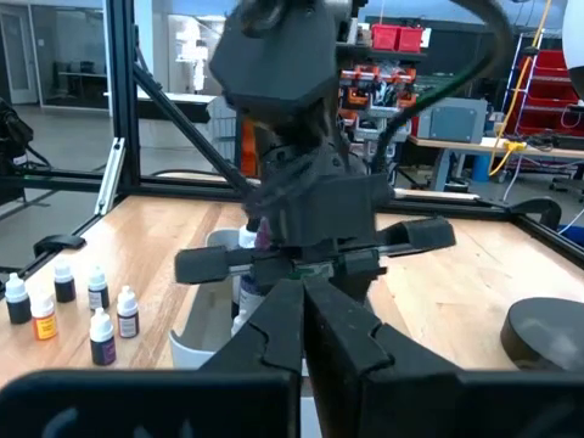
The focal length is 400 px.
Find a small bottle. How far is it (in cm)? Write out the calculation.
Pixel: (127, 298)
Edges: (126, 286), (129, 337)
Size in the image = √((129 - 126)² + (337 - 286)²) = 51 px
True size ≈ 4.8 cm
Depth = focal length · true size / size in the image = 400 · 4.8 / 51 = 37.6 cm
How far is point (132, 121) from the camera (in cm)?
69.9
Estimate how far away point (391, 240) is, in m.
0.27
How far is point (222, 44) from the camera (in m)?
0.21
